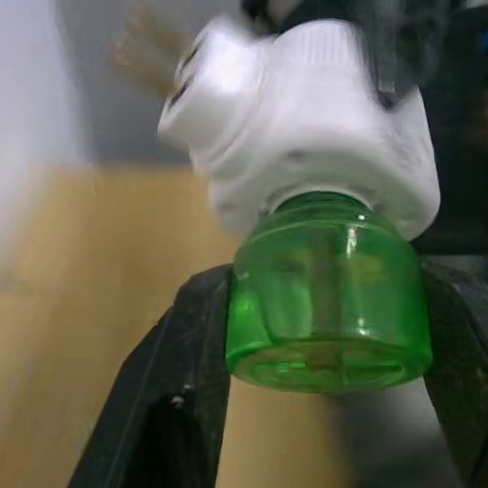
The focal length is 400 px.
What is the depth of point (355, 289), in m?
0.072
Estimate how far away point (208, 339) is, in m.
0.068
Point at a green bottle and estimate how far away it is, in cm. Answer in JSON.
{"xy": [329, 309], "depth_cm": 7.0}
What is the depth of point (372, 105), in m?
0.089
